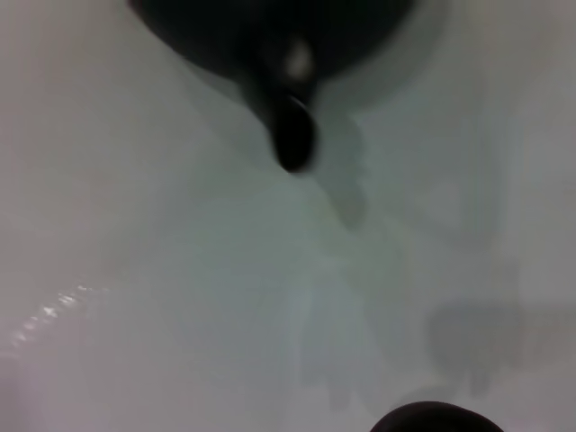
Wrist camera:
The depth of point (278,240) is 0.23 m.
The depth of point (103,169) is 0.23 m.
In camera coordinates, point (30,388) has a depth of 0.21 m.
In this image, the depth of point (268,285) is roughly 0.22 m.
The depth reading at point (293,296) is 0.22 m.
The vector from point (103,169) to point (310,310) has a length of 0.10 m.
